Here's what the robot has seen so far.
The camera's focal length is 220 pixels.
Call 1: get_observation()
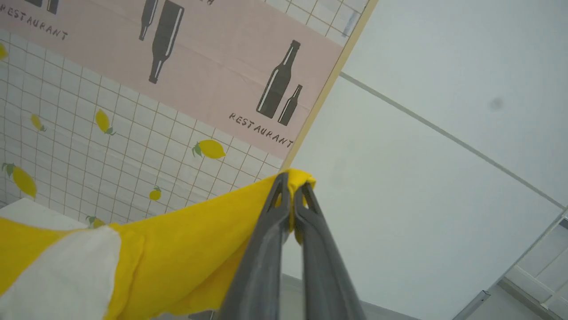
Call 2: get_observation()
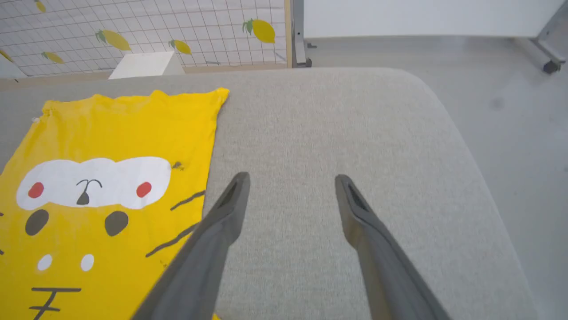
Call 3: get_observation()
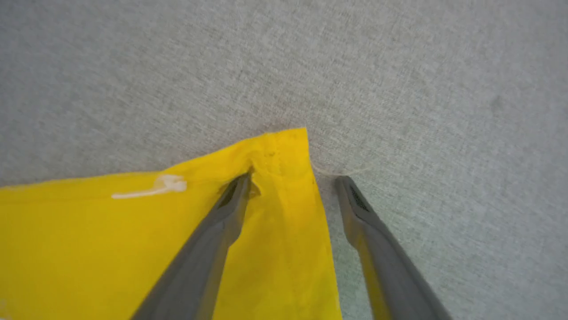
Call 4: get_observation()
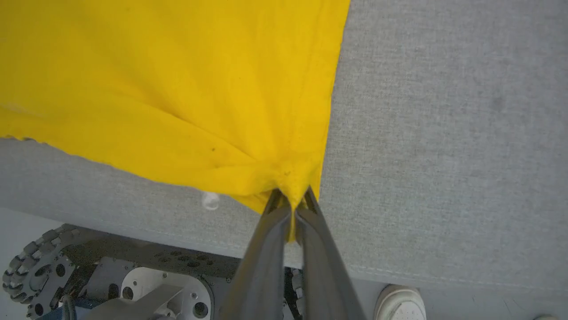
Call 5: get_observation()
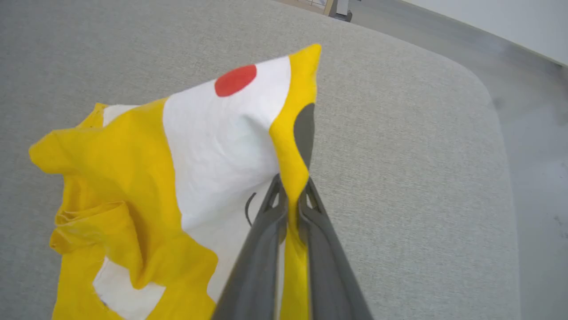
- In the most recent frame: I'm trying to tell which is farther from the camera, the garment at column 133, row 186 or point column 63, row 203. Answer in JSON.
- {"answer": "point column 63, row 203"}
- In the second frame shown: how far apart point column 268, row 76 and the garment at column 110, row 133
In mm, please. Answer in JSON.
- {"answer_mm": 286}
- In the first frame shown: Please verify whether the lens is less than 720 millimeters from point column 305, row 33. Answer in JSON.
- {"answer": true}
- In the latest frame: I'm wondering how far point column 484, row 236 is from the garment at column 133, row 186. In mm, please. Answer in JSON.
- {"answer_mm": 346}
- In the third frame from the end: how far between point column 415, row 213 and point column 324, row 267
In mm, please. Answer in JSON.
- {"answer_mm": 51}
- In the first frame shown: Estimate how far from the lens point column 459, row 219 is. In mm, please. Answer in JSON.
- {"answer_mm": 864}
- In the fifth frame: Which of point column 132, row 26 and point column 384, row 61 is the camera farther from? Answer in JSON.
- {"answer": "point column 384, row 61"}
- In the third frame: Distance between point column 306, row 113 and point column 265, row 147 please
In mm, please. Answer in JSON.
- {"answer_mm": 25}
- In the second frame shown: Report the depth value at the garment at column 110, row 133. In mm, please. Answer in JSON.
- {"answer_mm": 342}
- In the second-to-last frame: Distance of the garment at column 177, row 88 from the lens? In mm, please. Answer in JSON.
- {"answer_mm": 137}
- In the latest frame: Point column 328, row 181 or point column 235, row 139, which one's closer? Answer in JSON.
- {"answer": "point column 235, row 139"}
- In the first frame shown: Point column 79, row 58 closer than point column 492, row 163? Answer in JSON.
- {"answer": true}
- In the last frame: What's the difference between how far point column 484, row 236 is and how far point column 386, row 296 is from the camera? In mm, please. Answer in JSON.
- {"answer_mm": 40}
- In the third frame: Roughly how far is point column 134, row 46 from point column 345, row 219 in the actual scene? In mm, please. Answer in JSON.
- {"answer_mm": 117}
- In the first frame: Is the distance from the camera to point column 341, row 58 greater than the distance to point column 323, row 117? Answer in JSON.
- {"answer": false}
